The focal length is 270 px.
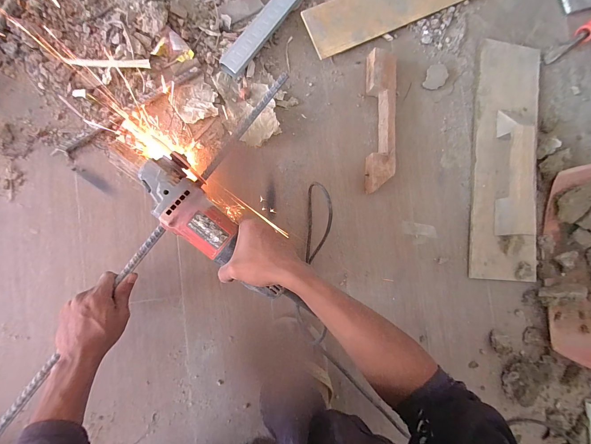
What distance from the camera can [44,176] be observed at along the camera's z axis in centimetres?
43.1

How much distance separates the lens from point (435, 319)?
21.15 inches

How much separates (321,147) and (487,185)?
354 mm

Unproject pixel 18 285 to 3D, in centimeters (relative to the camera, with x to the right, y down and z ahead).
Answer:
(-42.5, 9.7, 41.5)

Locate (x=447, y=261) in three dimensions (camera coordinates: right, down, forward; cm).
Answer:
(30.4, 7.9, 54.1)

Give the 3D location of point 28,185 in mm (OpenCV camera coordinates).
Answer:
(-424, -59, 431)

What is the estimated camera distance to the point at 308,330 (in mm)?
453

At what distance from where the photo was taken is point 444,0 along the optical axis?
1.815 feet

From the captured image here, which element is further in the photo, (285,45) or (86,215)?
(285,45)

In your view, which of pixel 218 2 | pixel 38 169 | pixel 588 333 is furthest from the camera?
pixel 588 333

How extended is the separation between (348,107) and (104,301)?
0.511m

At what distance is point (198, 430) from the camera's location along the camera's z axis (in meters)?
0.451

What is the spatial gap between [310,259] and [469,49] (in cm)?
56.2

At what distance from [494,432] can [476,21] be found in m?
0.738

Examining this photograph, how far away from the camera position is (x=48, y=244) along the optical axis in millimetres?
428

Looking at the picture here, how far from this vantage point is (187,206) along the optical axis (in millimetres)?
339

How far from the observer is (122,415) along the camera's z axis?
1.421 ft

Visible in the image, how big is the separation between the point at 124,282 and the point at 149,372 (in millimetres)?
171

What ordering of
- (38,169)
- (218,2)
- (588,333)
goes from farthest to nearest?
(588,333), (218,2), (38,169)

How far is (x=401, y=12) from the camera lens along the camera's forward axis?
1.723 feet

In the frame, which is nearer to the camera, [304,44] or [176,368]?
[176,368]

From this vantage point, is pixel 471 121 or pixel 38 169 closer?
pixel 38 169

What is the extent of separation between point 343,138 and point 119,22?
1.395 feet
